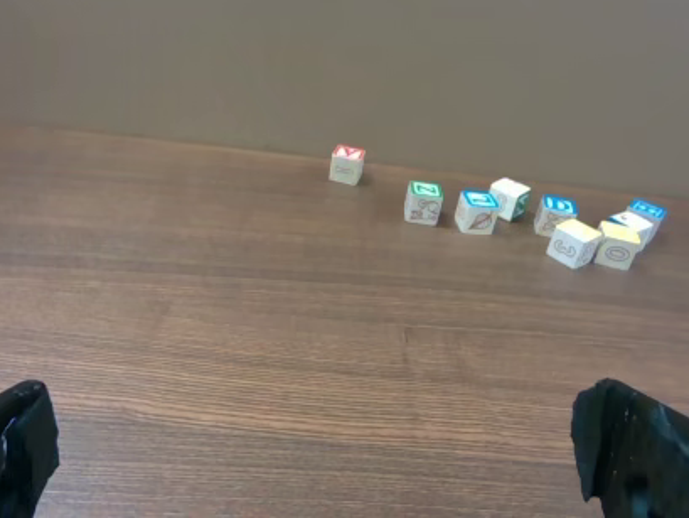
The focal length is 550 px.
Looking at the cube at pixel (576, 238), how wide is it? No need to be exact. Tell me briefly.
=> About 4cm across.
